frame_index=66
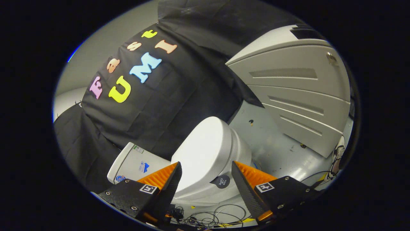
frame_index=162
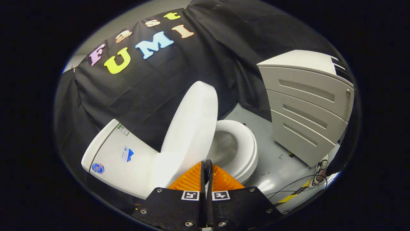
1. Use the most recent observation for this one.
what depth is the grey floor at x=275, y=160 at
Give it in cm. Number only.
53.5
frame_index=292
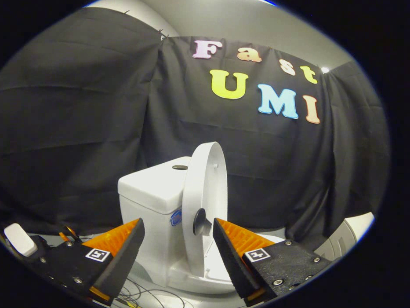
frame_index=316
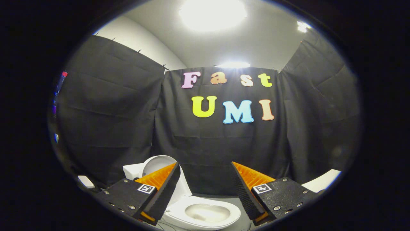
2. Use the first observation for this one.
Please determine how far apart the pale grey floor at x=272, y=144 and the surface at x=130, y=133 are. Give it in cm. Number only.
147.4
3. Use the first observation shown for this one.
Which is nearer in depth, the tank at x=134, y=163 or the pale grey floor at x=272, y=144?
tank
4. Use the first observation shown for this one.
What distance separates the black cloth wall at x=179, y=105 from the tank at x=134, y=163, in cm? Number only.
85.3
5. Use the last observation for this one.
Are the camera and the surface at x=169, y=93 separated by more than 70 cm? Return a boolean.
True
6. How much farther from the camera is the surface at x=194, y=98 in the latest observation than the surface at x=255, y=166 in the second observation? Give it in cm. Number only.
112.6
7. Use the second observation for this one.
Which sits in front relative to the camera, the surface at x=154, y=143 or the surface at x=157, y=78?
surface at x=157, y=78
